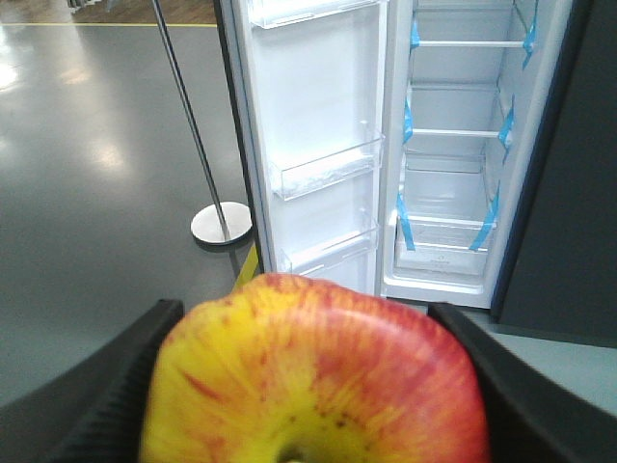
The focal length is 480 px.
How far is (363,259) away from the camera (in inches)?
56.10

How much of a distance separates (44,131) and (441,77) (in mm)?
2444

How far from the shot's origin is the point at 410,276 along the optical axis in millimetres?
1640

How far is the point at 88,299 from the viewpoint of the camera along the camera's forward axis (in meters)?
1.80

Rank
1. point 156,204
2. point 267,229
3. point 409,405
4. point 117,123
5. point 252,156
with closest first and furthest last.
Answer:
point 409,405, point 252,156, point 267,229, point 156,204, point 117,123

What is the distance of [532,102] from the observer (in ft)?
3.78

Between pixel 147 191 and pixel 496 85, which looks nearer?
pixel 496 85

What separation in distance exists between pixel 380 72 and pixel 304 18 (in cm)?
25.5

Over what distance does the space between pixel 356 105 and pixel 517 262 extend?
0.67 metres

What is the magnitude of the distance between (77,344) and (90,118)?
185.4cm

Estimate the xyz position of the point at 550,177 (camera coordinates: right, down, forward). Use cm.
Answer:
(59.7, -9.3, 116.9)

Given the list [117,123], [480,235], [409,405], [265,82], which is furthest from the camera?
[117,123]

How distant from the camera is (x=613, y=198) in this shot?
3.812ft

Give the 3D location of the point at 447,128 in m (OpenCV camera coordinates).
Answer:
(0.503, -0.311, 1.698)

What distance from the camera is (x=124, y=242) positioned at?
6.738 feet

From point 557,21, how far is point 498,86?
1.721 ft

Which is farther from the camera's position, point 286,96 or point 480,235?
point 480,235

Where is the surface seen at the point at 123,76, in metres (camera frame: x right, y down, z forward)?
(-1.352, -1.033, 3.546)

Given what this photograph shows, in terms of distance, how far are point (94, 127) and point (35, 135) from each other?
0.35 metres

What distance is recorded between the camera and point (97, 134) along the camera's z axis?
2858 millimetres

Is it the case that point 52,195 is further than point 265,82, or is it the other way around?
point 52,195

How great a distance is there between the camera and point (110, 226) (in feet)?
7.06

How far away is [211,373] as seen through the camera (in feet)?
0.27
